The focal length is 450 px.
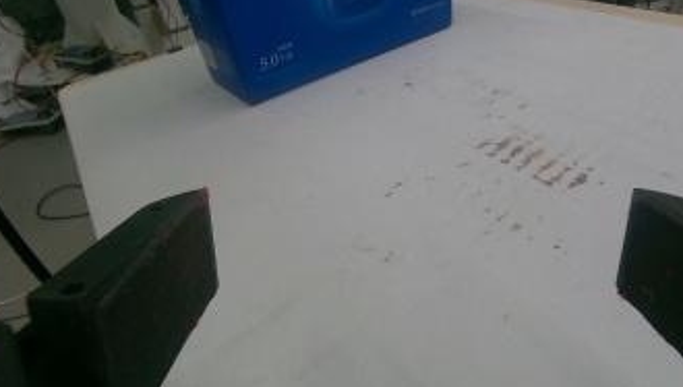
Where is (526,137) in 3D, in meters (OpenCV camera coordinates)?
(0.121, -0.037, 0.284)

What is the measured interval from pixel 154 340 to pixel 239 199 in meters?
0.225

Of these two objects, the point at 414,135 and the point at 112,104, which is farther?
the point at 112,104

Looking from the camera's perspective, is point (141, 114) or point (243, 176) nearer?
point (243, 176)

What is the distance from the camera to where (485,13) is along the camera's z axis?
48.7 centimetres

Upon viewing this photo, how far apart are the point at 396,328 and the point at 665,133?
211 mm

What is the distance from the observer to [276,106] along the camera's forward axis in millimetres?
392

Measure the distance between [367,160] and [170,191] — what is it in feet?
0.450

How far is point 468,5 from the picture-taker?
1.705ft

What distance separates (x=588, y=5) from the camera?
456mm

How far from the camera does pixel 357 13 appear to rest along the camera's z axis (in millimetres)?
407

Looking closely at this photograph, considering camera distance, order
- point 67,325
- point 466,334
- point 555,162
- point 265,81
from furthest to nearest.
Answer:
1. point 265,81
2. point 555,162
3. point 466,334
4. point 67,325

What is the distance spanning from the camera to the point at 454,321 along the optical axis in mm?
189

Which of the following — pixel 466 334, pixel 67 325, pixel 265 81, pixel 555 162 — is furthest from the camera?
pixel 265 81

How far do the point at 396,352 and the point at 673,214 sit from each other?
13.0 centimetres

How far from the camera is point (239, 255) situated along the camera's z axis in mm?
252

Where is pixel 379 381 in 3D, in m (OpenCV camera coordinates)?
(0.015, 0.073, 0.176)

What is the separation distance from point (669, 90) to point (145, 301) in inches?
14.11

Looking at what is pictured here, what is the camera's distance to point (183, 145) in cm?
36.8

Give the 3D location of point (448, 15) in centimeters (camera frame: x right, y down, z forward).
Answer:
(11.2, -18.7, 46.1)

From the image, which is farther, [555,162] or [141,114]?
[141,114]

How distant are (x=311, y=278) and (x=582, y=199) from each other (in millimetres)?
148

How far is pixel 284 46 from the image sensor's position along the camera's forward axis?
0.386m
